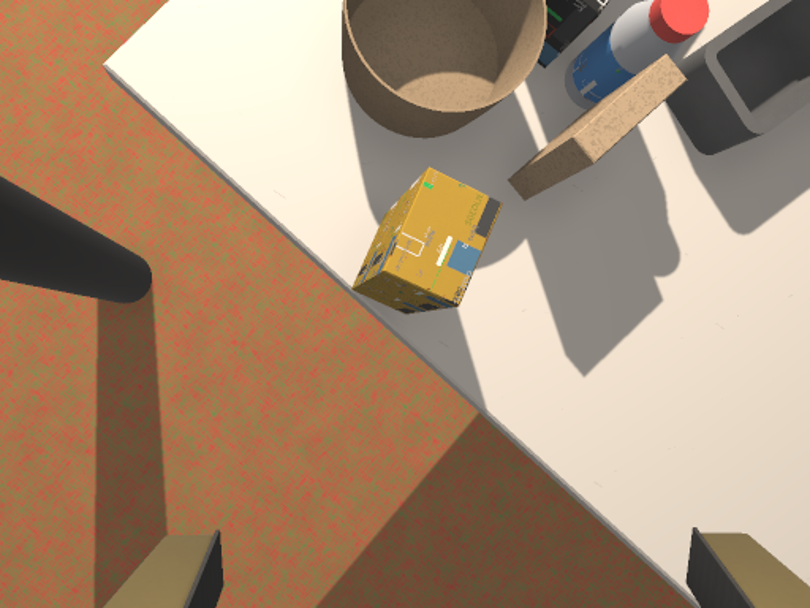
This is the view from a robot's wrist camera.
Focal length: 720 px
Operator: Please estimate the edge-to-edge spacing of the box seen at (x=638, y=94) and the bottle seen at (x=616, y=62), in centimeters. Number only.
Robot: 0.4
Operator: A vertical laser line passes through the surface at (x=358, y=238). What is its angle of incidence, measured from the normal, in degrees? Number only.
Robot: 0
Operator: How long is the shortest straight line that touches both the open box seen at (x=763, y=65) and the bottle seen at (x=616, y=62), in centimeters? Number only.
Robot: 3.2
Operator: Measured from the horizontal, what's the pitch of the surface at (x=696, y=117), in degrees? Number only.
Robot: 90
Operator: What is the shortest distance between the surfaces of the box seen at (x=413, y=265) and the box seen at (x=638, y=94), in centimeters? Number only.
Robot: 6.7
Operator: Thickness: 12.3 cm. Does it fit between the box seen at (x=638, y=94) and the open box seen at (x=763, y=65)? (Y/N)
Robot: N.
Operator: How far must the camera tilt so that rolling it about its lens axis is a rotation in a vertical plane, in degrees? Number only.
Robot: 79
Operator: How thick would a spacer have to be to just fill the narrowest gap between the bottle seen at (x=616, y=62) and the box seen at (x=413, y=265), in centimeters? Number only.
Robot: 14.5
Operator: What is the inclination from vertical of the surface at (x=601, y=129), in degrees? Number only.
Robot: 90
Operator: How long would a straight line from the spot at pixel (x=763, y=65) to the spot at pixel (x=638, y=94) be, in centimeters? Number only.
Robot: 20.3
